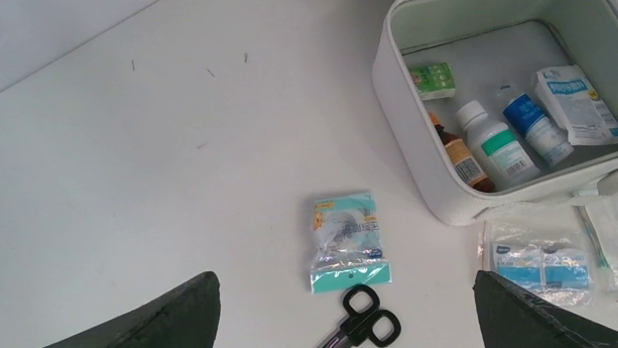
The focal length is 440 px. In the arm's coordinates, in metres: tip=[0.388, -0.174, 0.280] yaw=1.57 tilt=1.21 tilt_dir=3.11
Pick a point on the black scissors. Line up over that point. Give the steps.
Black scissors: pixel (354, 333)
Going straight down, the gripper lands at: (325, 341)
Gap right in the image ≈ 0.027 m
Gap up in the image ≈ 0.007 m
Image right, in the arm's axes = (cos(yaw), sin(yaw)) = (cos(1.57), sin(1.57)) = (0.001, 1.000)
Image up, in the arm's axes = (-sin(yaw), cos(yaw)) = (-1.000, 0.001)
Move = gap right * image right + gap up * image up = 0.027 * (0.001, 1.000) + 0.007 * (-1.000, 0.001) = (-0.007, 0.027) m
Target = tip + move = (0.388, -0.174) + (-0.007, 0.027) = (0.381, -0.147) m
Length of the move = sqrt((-0.007)^2 + 0.027^2) = 0.028 m
Lined up to begin with (within 0.02 m)? 0.028 >= 0.02, so no
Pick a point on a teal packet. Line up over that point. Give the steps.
Teal packet: pixel (351, 263)
Going straight down, the gripper lands at: (325, 341)
Gap right in the image ≈ 0.024 m
Gap up in the image ≈ 0.072 m
Image right, in the arm's axes = (cos(yaw), sin(yaw)) = (cos(1.57), sin(1.57)) = (0.001, 1.000)
Image up, in the arm's axes = (-sin(yaw), cos(yaw)) = (-1.000, 0.001)
Move = gap right * image right + gap up * image up = 0.024 * (0.001, 1.000) + 0.072 * (-1.000, 0.001) = (-0.072, 0.024) m
Target = tip + move = (0.388, -0.174) + (-0.072, 0.024) = (0.316, -0.150) m
Length of the move = sqrt((-0.072)^2 + 0.024^2) = 0.076 m
Lined up to begin with (within 0.02 m)? 0.076 >= 0.02, so no
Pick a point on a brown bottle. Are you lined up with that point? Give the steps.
Brown bottle: pixel (470, 171)
Going straight down, the gripper lands at: (325, 341)
Gap right in the image ≈ 0.134 m
Gap up in the image ≈ 0.152 m
Image right, in the arm's axes = (cos(yaw), sin(yaw)) = (cos(1.57), sin(1.57)) = (0.001, 1.000)
Image up, in the arm's axes = (-sin(yaw), cos(yaw)) = (-1.000, 0.001)
Move = gap right * image right + gap up * image up = 0.134 * (0.001, 1.000) + 0.152 * (-1.000, 0.001) = (-0.152, 0.134) m
Target = tip + move = (0.388, -0.174) + (-0.152, 0.134) = (0.236, -0.040) m
Length of the move = sqrt((-0.152)^2 + 0.134^2) = 0.203 m
Lined up (within 0.02 m)? 0.203 >= 0.02, so no
